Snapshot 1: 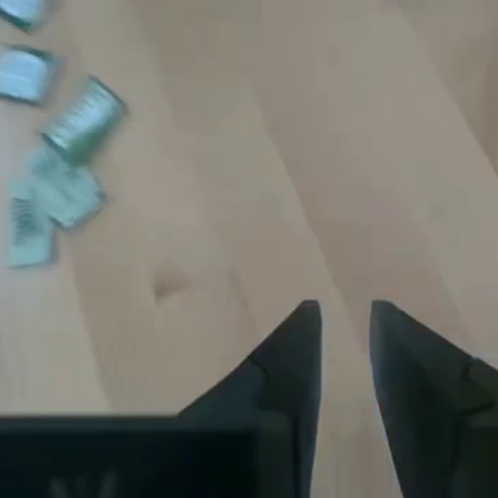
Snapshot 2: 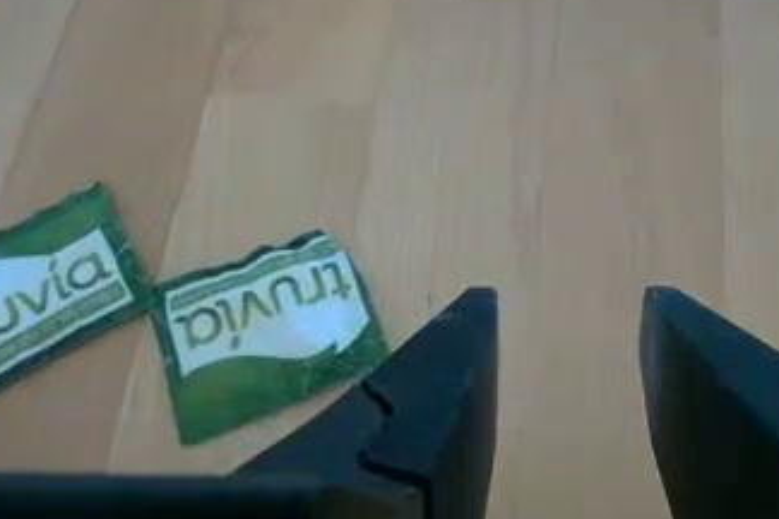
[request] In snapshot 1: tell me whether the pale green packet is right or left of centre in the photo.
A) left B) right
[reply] A)
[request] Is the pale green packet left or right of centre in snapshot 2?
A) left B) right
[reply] A)
